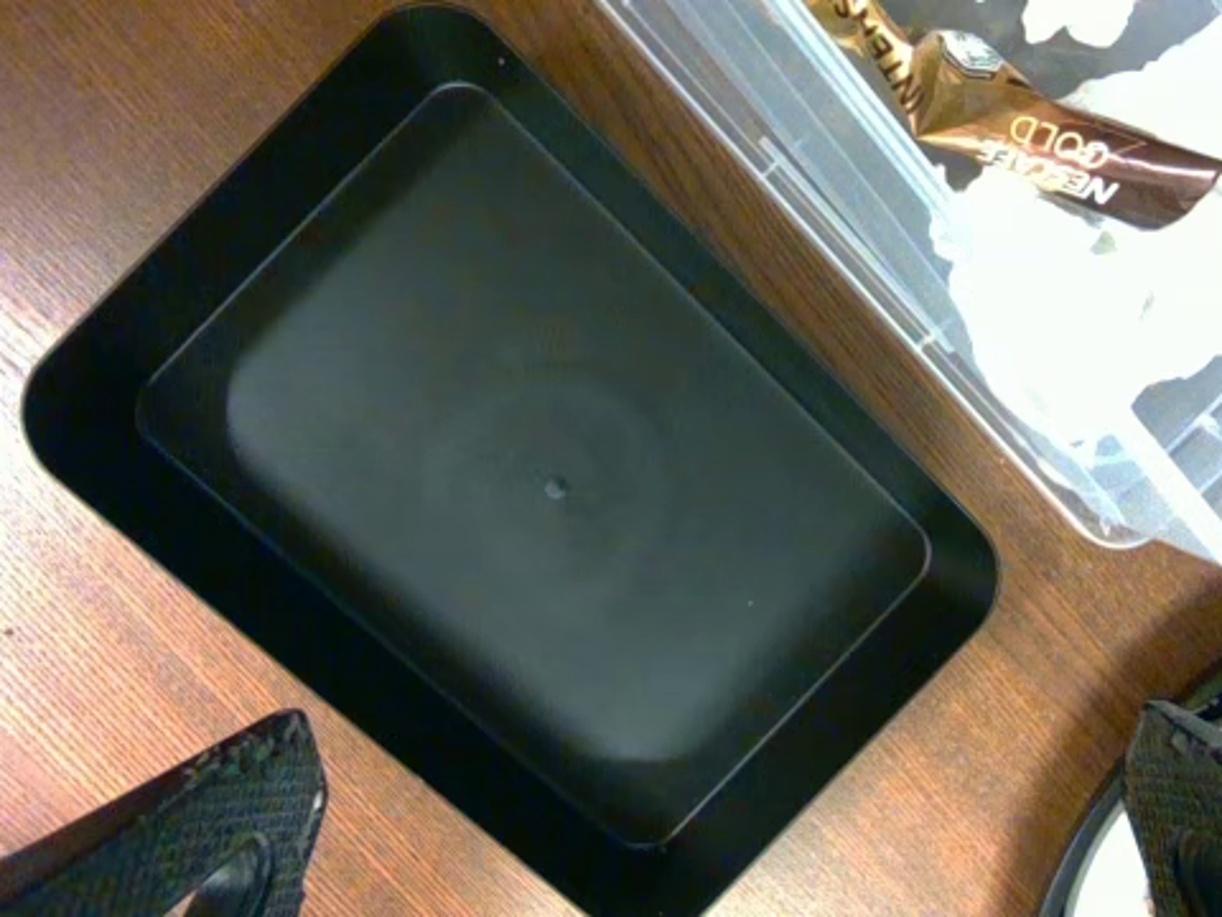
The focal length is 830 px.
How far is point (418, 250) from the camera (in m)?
0.29
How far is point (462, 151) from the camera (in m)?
0.28
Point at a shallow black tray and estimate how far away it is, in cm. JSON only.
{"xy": [431, 406], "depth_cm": 29.1}
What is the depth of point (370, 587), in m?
0.29
